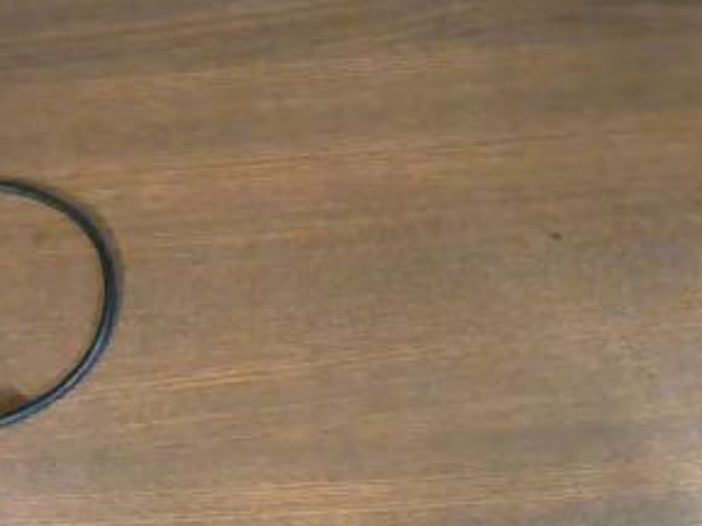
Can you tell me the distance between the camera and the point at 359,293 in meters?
0.391

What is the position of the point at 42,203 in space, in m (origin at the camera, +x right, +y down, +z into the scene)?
(-0.157, -0.030, 0.400)

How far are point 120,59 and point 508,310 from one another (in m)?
0.240

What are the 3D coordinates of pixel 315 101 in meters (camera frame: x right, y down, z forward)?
(-0.019, -0.084, 0.418)

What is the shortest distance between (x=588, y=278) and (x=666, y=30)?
0.145 meters

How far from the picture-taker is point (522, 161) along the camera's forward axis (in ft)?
1.349

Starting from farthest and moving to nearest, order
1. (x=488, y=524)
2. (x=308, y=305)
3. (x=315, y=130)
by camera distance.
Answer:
1. (x=315, y=130)
2. (x=308, y=305)
3. (x=488, y=524)

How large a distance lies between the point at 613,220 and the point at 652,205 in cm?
2.2

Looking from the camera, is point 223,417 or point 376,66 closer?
point 223,417

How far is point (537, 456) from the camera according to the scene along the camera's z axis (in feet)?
1.219

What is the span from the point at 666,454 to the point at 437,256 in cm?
14.4

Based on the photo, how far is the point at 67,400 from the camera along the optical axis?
37.4cm

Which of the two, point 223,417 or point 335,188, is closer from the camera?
point 223,417

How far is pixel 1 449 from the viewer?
36.7cm

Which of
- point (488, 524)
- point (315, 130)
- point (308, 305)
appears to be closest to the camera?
point (488, 524)

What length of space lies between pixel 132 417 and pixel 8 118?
172 millimetres

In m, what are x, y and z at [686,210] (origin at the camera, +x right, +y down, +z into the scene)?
(0.169, -0.026, 0.406)

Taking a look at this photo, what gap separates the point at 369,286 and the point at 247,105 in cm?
11.5

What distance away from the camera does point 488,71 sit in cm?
42.4

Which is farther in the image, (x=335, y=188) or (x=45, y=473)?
(x=335, y=188)

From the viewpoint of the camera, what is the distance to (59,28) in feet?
1.402

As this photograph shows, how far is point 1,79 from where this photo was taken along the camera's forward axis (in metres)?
0.419

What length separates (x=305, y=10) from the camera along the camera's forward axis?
43.2 centimetres
